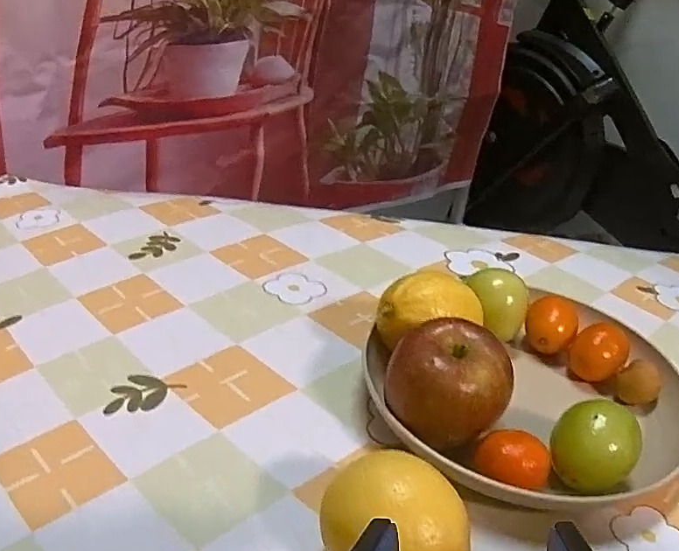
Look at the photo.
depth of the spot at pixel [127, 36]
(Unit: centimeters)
About 81.8 centimeters.
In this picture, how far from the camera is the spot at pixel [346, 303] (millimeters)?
About 449 millimeters.
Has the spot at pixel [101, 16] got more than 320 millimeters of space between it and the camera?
Yep.
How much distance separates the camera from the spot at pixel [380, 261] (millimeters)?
About 507 millimeters.
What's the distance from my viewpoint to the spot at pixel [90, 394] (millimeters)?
About 343 millimeters.
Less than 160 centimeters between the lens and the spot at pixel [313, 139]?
Yep.
